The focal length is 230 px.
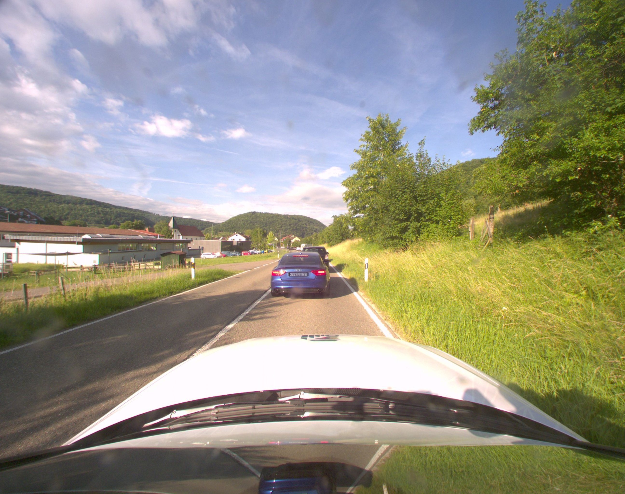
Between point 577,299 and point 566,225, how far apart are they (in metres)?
4.48

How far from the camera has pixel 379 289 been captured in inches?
296

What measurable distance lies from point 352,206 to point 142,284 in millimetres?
21517

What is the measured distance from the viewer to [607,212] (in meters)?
5.73

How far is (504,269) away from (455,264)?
1133 mm

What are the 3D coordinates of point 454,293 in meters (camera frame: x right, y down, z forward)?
(3.36, 1.15, 5.70)

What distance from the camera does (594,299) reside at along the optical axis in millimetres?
3806

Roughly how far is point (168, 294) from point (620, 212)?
1193 centimetres

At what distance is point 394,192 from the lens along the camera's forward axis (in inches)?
657

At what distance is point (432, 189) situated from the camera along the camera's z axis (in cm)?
1557

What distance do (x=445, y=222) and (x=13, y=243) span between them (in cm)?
7429

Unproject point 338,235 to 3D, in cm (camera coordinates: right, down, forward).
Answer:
(522, -245, 5635)

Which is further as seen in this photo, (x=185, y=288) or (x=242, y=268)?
(x=242, y=268)

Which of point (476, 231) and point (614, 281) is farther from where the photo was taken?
point (476, 231)

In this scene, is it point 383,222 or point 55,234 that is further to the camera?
point 55,234

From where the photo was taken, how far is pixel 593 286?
13.0ft

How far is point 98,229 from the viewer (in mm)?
69247

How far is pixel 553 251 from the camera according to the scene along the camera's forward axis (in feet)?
19.0

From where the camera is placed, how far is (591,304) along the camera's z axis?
378 cm

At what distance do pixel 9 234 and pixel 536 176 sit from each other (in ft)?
249

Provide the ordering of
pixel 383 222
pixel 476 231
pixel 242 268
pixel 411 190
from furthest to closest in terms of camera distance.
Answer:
pixel 383 222 → pixel 242 268 → pixel 411 190 → pixel 476 231

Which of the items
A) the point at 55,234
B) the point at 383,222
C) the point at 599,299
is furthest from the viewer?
the point at 55,234

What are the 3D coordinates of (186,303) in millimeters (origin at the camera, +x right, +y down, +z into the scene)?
(-3590, 1567, 6413)
